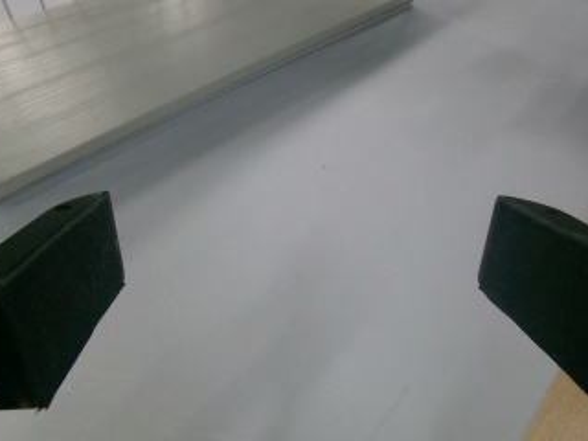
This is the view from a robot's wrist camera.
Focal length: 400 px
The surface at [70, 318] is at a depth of 7.5 cm.
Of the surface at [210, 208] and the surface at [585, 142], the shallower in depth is the surface at [210, 208].
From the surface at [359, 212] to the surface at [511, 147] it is 13.3 cm.
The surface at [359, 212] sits 23.1 cm from the camera.
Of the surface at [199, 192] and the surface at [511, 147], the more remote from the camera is the surface at [511, 147].
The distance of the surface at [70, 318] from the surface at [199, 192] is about 15.5 cm.
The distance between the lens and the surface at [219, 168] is 23.8 cm.
